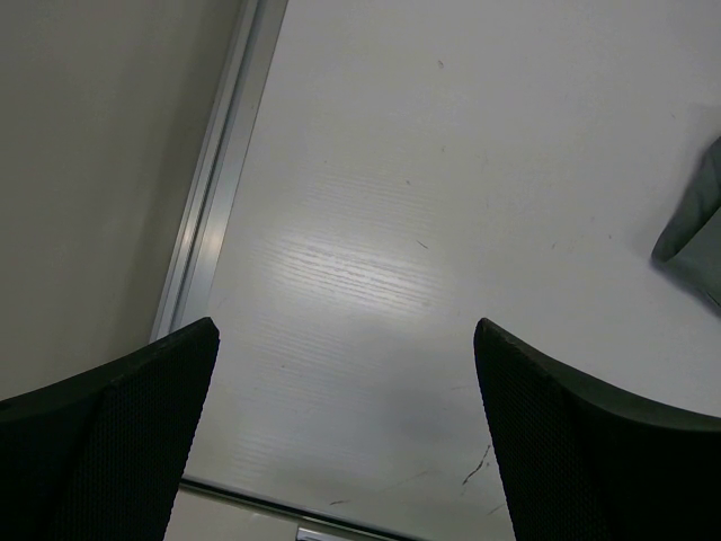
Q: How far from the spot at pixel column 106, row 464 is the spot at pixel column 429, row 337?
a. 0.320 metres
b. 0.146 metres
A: a
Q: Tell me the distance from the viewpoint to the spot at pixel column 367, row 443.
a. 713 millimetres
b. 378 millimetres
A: b
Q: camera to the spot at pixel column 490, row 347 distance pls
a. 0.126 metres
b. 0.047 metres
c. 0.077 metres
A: a
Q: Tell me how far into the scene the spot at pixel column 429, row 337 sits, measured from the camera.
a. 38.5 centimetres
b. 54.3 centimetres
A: a
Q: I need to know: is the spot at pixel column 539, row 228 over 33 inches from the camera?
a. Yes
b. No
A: b
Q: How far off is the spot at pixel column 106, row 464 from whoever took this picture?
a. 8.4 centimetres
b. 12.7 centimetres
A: a
